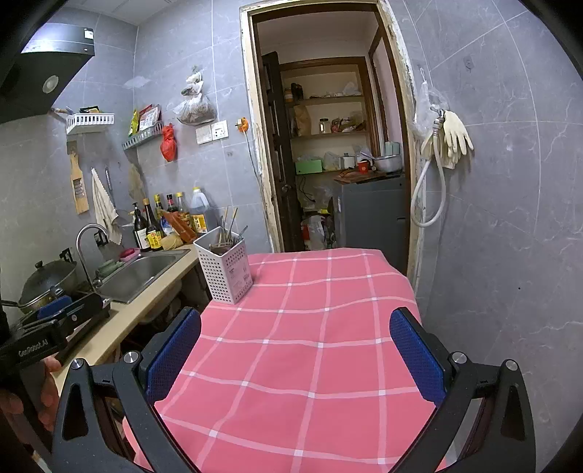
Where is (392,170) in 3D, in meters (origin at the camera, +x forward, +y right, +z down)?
(1.341, 0.667, -0.499)

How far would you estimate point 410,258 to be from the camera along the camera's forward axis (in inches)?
42.30

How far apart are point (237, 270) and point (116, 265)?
2.466 feet

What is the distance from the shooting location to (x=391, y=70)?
2.613 ft

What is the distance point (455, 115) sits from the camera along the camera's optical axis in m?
0.564

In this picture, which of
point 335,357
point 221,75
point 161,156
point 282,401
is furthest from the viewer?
point 161,156

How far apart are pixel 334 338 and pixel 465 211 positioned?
0.737 metres

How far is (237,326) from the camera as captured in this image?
45.4cm

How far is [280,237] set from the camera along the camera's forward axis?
1125 mm

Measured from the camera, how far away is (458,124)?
554mm

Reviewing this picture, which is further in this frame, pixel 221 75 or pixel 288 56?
pixel 288 56

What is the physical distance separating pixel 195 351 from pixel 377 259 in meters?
0.509

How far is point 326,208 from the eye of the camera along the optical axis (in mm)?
2203

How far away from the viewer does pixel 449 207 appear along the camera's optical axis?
0.808m

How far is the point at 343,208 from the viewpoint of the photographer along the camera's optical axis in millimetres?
1352

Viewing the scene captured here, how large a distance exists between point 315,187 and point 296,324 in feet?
6.325

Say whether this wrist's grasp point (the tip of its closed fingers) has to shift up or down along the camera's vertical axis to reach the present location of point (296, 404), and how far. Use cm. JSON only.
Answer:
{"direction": "down", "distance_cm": 18.6}

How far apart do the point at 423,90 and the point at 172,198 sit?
53.40 inches

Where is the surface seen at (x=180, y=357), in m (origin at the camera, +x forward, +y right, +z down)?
(0.082, -0.050, 0.050)

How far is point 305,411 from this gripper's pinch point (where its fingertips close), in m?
0.221

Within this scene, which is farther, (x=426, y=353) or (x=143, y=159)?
(x=143, y=159)

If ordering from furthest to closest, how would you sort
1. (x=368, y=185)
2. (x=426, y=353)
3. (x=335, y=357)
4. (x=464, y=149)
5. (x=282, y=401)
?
(x=368, y=185), (x=464, y=149), (x=335, y=357), (x=282, y=401), (x=426, y=353)

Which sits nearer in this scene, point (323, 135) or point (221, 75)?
point (221, 75)

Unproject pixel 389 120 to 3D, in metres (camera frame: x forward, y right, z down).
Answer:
(1.555, 0.820, -1.055)

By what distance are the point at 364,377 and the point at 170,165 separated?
1229mm

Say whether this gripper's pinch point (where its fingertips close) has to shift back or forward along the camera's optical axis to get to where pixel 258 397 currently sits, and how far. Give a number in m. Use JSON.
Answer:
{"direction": "forward", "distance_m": 0.138}

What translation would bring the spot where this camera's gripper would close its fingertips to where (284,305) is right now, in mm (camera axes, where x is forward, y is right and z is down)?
(377, -20, 103)
